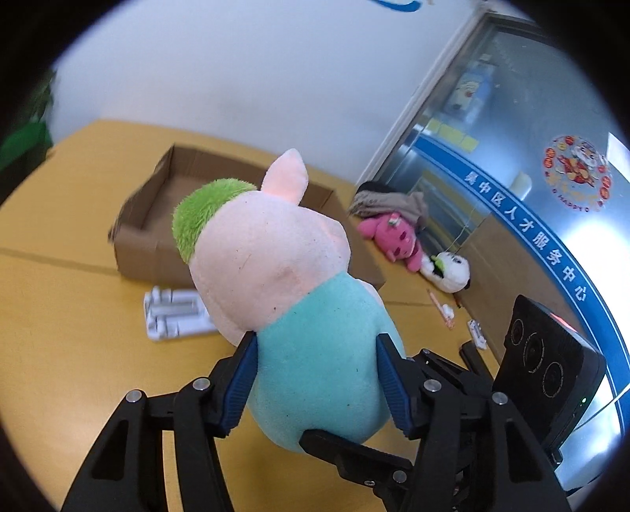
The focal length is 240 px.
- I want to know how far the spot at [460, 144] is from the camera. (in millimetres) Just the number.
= 819
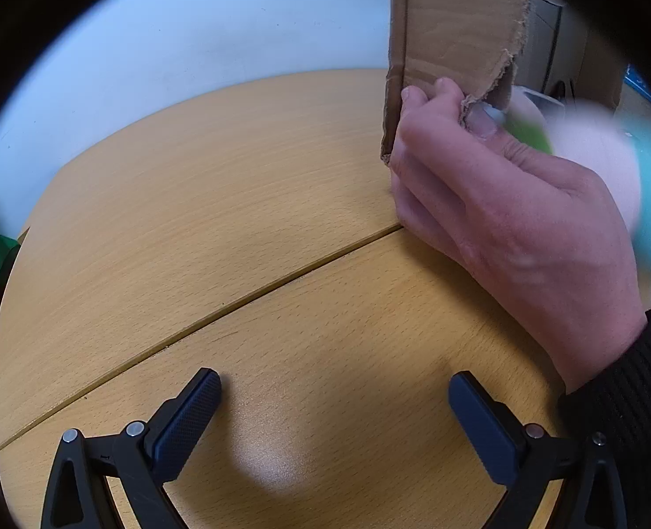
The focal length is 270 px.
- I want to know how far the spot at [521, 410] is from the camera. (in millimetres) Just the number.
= 82
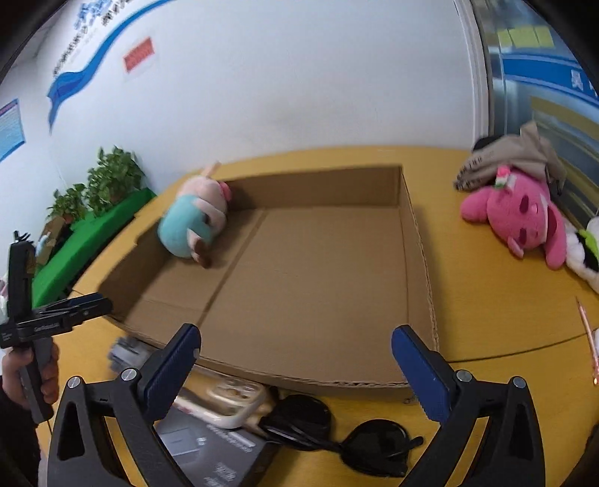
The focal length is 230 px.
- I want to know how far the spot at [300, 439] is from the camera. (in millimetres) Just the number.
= 146
